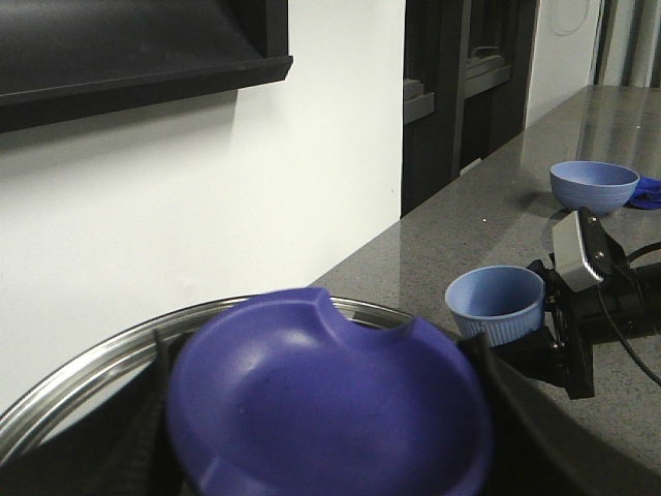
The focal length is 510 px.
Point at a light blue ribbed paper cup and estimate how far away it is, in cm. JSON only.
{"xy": [497, 300], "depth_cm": 48.9}
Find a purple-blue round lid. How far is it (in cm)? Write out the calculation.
Location: (294, 400)
Endpoints: (168, 392), (481, 392)
Size in pixels = 481 - 168 = 313 px
True size ≈ 5.5 cm
Depth = focal length · true size / size in pixels = 510 · 5.5 / 313 = 9.0 cm
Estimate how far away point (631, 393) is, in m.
0.515
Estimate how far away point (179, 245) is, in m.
0.520
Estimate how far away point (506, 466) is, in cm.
8.6
